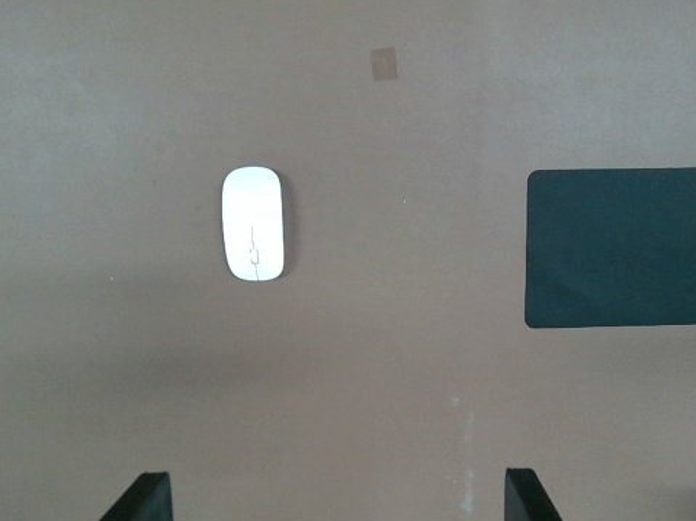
Query: The mouse — how long is it, in cm?
Result: about 11.5 cm
